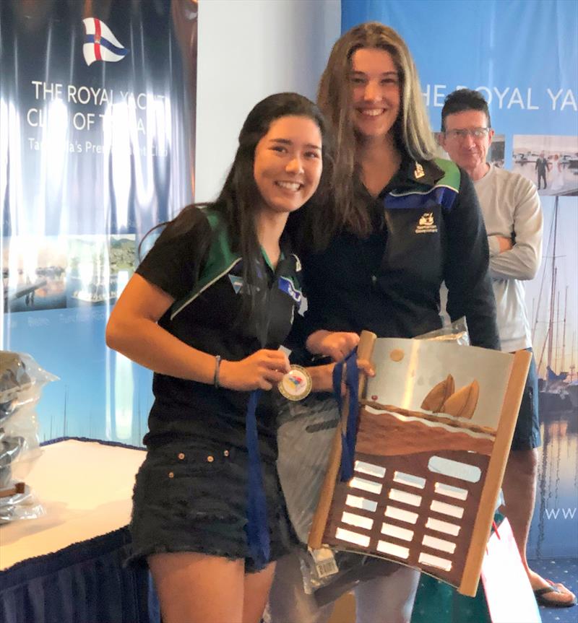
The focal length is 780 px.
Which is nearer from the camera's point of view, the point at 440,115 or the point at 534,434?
the point at 534,434

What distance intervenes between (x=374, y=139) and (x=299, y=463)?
2.25 feet

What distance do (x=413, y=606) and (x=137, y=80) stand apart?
248 centimetres

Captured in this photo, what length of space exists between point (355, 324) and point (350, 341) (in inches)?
5.0

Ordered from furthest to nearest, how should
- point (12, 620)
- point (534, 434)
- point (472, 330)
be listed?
point (534, 434) > point (472, 330) > point (12, 620)

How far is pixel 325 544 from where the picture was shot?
1427 millimetres

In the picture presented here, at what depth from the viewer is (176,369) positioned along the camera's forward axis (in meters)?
1.27

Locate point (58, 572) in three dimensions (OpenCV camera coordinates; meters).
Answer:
(-0.42, 0.48, 1.43)

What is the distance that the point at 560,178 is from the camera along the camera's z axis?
342cm

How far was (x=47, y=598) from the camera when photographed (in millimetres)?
1410

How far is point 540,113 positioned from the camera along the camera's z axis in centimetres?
341

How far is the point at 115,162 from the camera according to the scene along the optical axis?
3.28 metres

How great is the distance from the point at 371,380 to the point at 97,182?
2148 millimetres

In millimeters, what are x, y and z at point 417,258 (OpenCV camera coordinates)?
(257, -106, 1553)

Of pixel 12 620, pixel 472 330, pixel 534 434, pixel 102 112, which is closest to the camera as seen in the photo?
pixel 12 620

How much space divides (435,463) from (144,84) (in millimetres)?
2462

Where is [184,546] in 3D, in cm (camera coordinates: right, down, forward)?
(-17, 38, 126)

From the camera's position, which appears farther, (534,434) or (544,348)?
(544,348)

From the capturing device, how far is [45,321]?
124 inches

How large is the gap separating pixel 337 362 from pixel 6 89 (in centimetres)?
212

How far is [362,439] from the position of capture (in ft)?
4.65

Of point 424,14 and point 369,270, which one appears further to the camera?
point 424,14

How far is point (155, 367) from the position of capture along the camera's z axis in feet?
4.18
